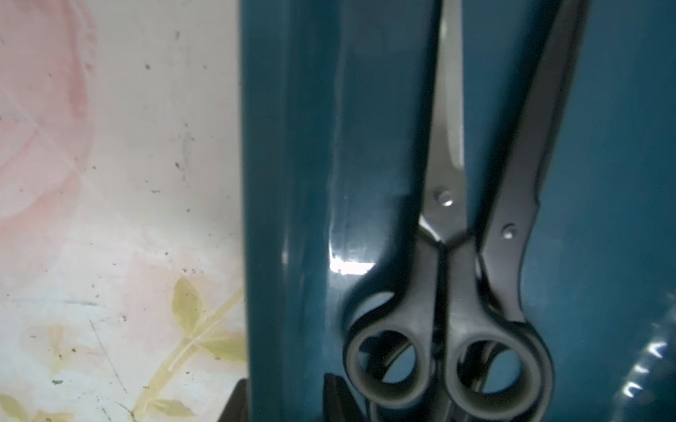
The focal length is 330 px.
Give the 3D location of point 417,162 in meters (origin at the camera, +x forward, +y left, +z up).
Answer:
(0.108, -0.024, 0.014)

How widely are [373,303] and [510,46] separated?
0.089 meters

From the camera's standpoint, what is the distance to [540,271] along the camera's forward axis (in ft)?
0.420

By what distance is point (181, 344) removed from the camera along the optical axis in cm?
13.1

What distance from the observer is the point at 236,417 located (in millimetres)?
74

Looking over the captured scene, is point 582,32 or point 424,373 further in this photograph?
point 424,373

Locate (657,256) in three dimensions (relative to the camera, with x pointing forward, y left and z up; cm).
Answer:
(13.0, -10.8, -1.5)

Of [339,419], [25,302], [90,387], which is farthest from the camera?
[90,387]

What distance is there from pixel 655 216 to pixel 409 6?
0.104 m

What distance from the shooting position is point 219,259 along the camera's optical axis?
117 mm

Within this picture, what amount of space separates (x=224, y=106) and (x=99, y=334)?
109 mm

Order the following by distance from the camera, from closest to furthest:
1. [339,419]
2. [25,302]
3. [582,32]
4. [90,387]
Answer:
[339,419] < [582,32] < [25,302] < [90,387]

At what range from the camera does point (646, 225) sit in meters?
0.124

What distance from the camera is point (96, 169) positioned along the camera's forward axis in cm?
10.0

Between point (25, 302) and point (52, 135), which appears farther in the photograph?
point (25, 302)

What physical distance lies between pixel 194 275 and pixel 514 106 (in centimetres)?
11.9

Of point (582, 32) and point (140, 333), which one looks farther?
point (140, 333)

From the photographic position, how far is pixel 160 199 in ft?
0.350

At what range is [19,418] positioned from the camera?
14.1 centimetres

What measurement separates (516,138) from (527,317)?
69 millimetres

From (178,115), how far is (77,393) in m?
0.139

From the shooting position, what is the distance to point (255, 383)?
0.220 ft

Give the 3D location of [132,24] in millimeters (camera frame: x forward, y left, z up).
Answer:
(86, 59, 51)
